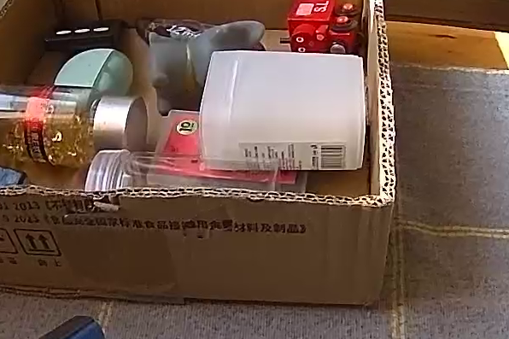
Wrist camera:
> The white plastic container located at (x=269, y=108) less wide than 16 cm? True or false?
True.
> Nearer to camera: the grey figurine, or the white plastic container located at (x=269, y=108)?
The white plastic container.
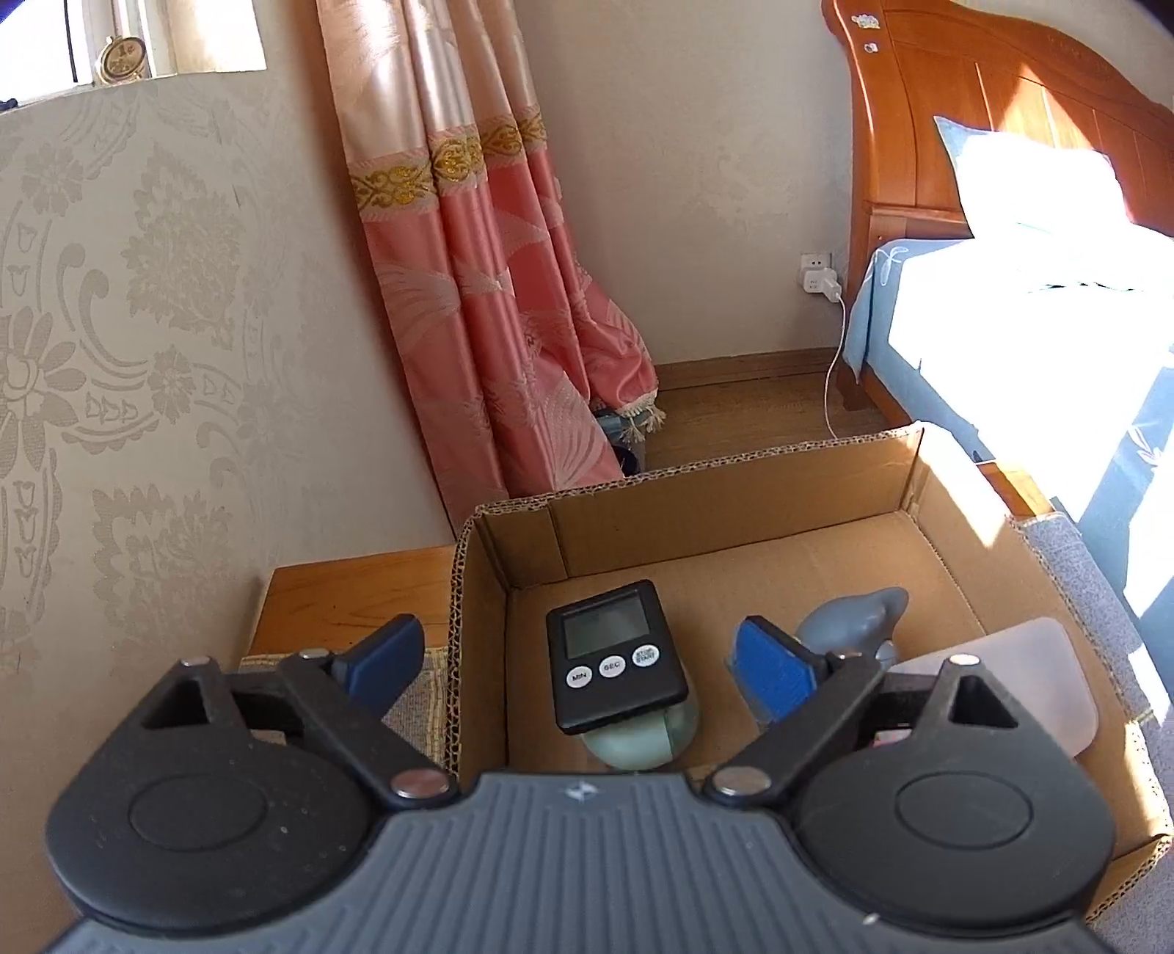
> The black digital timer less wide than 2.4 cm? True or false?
False.
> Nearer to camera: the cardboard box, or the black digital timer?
The black digital timer.
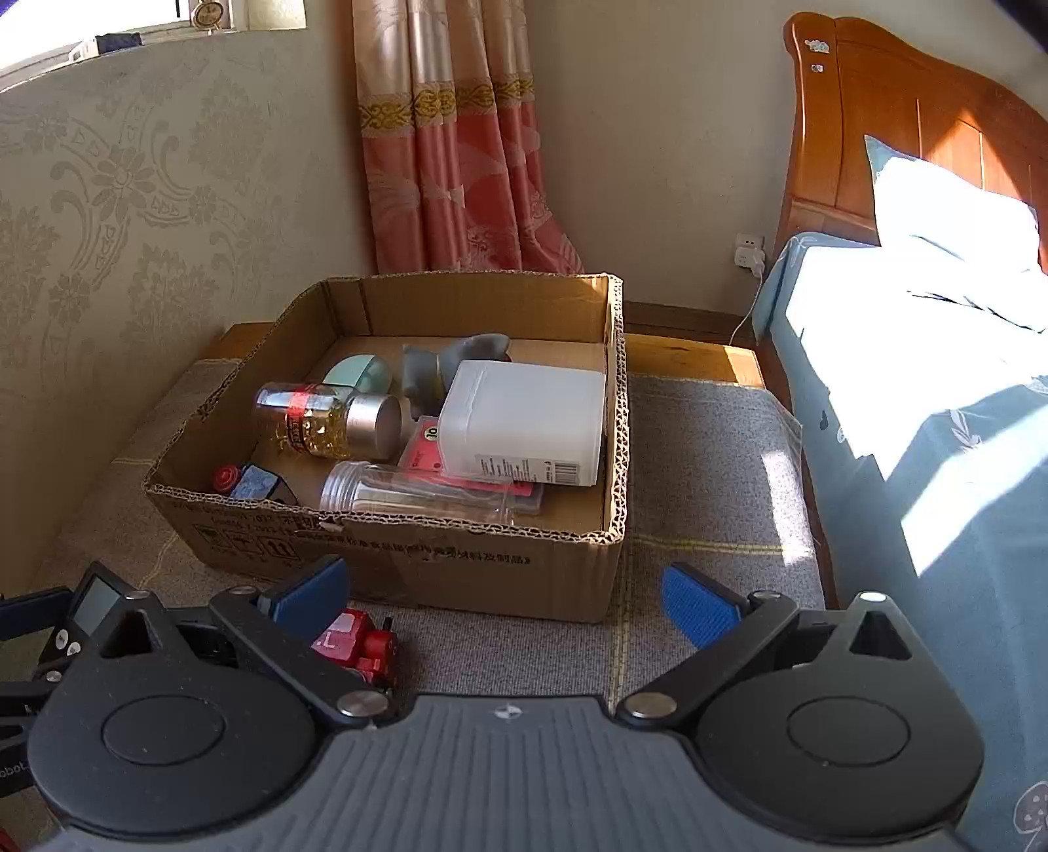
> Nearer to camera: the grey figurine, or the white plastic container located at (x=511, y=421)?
The white plastic container.
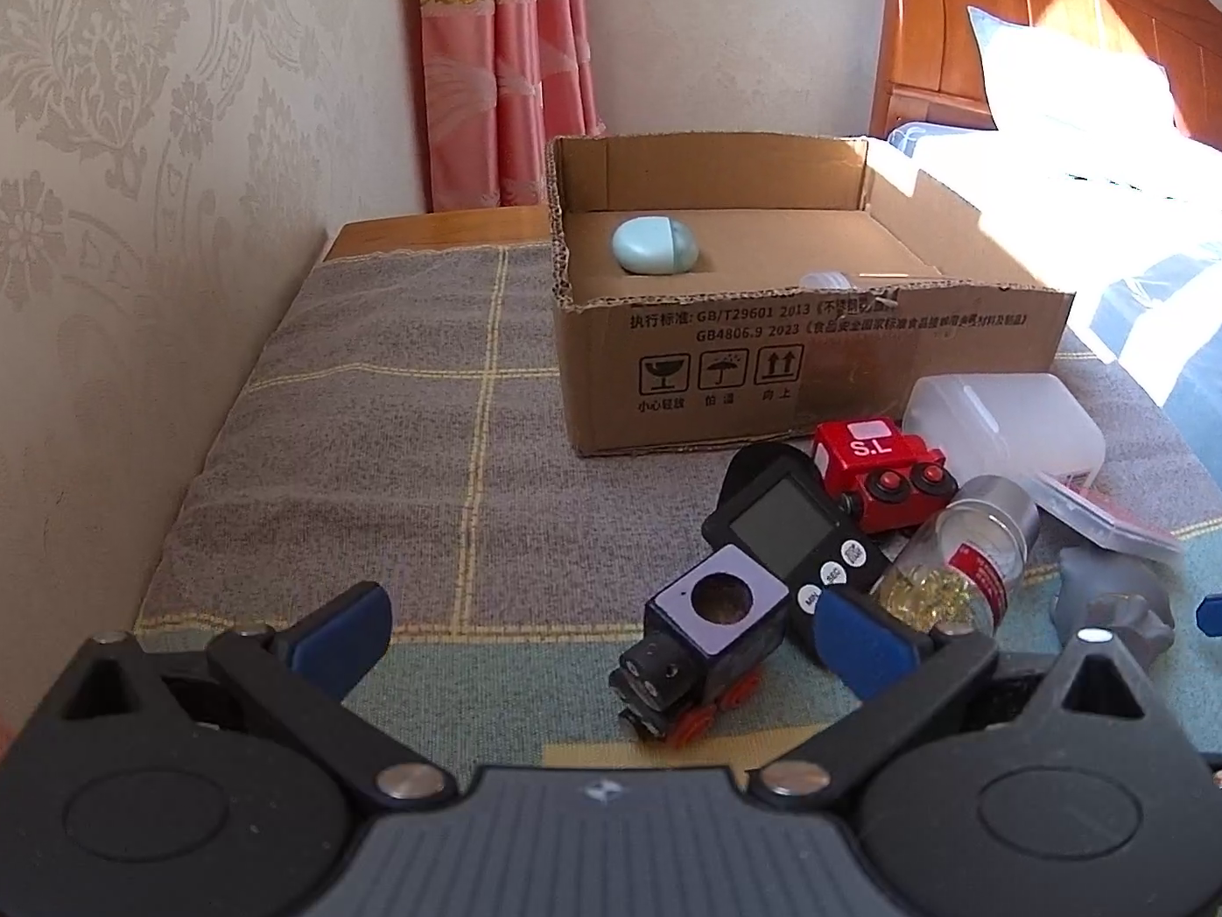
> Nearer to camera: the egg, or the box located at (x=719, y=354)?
The box.
